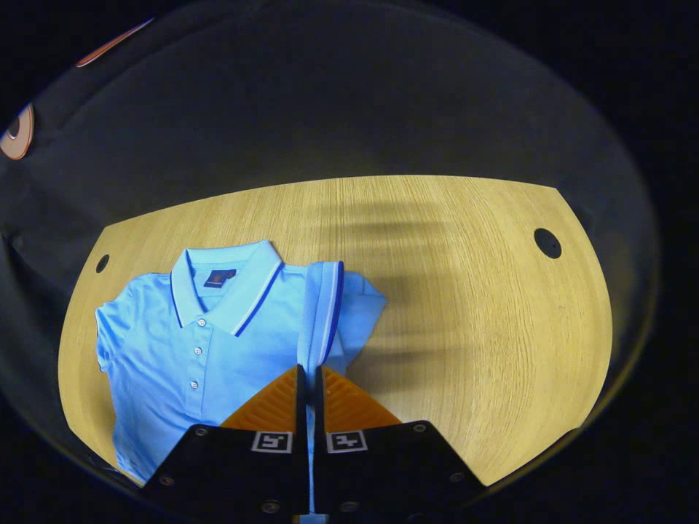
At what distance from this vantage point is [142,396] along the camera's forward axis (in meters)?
0.153

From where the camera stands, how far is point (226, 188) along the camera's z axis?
33.1 centimetres

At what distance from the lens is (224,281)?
241 mm

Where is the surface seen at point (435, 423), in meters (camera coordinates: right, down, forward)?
(0.088, 0.160, 0.150)

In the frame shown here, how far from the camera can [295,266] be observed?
0.808 ft

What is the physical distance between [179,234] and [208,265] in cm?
12.4

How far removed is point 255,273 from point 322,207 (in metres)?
0.137

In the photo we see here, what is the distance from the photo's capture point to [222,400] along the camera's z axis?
16.4 cm

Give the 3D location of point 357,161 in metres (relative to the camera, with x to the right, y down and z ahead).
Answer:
(0.017, -0.157, 0.296)

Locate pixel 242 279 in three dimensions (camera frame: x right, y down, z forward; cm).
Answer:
(-11.6, 2.2, 23.4)

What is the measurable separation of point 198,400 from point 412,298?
0.829 ft

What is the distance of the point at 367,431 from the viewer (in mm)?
62

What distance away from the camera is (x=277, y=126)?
21.8 centimetres

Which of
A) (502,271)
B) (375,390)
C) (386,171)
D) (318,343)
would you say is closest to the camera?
(318,343)

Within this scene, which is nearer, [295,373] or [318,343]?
[295,373]

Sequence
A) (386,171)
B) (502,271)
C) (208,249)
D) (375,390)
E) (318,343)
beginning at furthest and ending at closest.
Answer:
(386,171), (208,249), (502,271), (375,390), (318,343)

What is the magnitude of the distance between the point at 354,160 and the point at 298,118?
4.20 inches

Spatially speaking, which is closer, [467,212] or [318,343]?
[318,343]

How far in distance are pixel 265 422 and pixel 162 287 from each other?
0.278 meters

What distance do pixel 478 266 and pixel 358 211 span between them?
0.546 feet

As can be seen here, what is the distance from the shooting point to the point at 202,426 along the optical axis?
0.051 metres

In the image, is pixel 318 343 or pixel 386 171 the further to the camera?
pixel 386 171

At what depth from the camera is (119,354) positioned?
182mm
